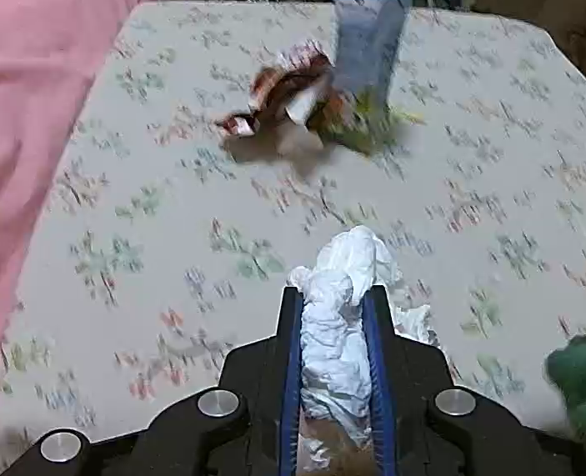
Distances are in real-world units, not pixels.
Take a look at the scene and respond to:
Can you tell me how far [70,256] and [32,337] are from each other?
0.06 meters

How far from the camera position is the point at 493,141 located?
39.8 centimetres

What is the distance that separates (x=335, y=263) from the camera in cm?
14.0

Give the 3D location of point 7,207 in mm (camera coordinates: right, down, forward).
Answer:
(-182, -14, 292)

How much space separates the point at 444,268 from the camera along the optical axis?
11.78 inches

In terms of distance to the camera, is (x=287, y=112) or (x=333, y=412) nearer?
(x=333, y=412)

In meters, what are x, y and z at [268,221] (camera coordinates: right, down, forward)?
(-0.015, -0.010, 0.318)

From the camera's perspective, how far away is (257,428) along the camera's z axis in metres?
0.08

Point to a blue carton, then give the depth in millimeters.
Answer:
(368, 33), 310 millimeters

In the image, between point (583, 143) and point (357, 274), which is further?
point (583, 143)

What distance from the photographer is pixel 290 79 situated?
12.64 inches

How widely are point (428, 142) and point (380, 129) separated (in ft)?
0.14

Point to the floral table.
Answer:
(498, 167)

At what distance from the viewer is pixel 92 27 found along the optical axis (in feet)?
1.57

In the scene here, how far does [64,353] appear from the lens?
23.7 centimetres

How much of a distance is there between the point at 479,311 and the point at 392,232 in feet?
0.25

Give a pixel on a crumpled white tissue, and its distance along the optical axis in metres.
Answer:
[341,333], 0.123 metres

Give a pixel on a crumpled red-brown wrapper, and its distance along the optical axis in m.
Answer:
(285, 104), 0.328 m

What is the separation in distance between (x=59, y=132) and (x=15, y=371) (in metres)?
0.20

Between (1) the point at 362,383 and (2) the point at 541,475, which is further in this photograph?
(1) the point at 362,383

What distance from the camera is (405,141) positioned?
38.9 centimetres
